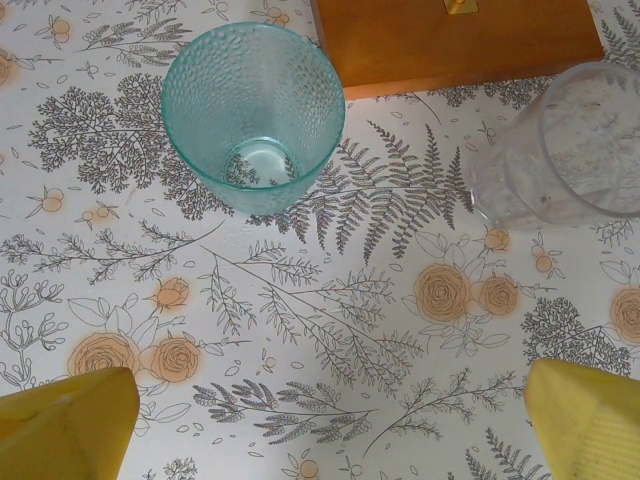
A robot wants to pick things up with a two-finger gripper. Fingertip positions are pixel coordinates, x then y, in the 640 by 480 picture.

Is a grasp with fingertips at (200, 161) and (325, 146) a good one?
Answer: No

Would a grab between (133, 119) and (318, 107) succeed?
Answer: No

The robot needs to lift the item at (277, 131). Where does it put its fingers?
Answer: [[162, 136], [347, 128]]

